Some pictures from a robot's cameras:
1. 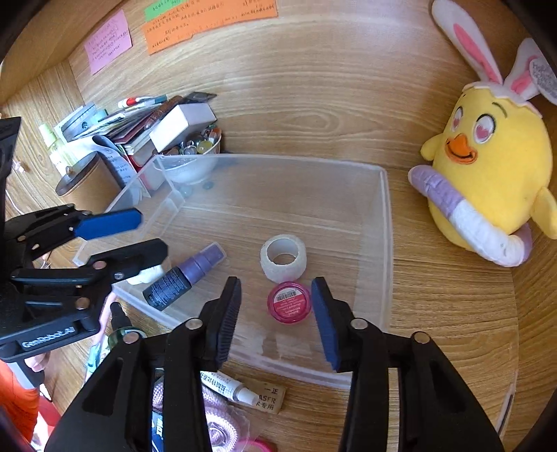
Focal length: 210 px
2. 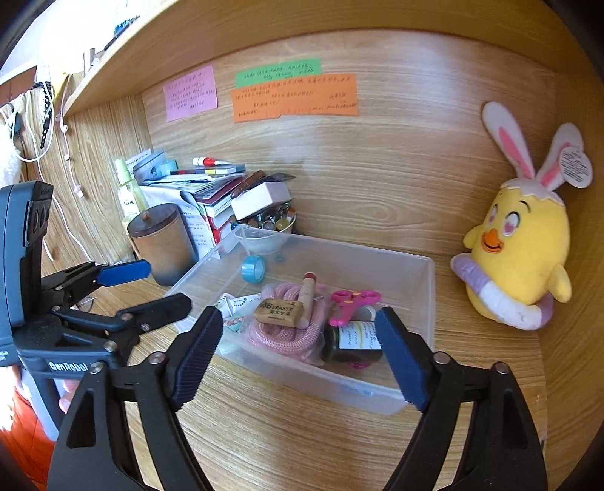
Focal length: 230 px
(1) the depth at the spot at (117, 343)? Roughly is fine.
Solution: Its depth is about 8 cm.
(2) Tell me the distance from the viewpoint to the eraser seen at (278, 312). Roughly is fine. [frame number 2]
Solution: The depth is 20 cm.
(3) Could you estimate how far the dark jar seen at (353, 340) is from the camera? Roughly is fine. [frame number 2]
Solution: Estimated at 18 cm.
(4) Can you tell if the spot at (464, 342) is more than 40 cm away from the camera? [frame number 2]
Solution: No
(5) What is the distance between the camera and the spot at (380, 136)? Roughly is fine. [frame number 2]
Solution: I'd say 28 cm.
